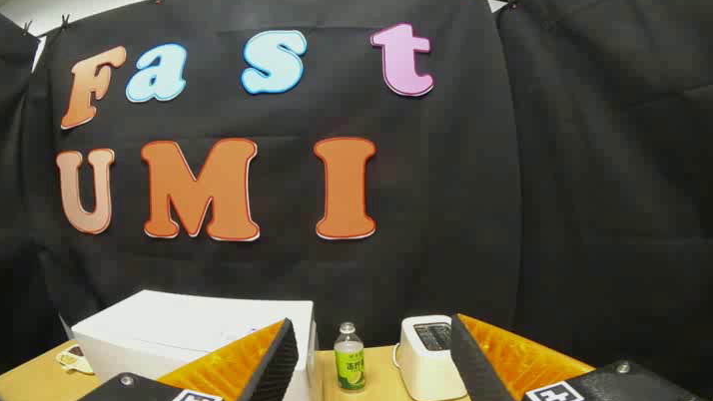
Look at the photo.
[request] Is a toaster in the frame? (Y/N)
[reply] Y
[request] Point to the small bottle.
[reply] x=350, y=359
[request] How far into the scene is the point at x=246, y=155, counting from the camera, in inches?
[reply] ~32.0 inches
